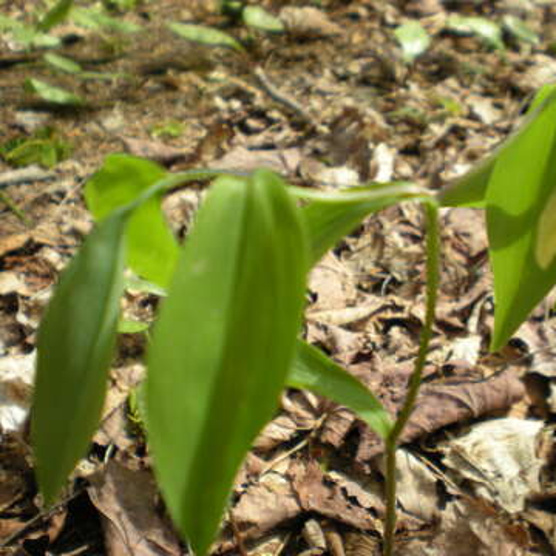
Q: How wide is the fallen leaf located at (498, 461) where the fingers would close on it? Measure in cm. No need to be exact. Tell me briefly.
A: Width-wise, the fallen leaf located at (498, 461) comes in at 3 centimetres.
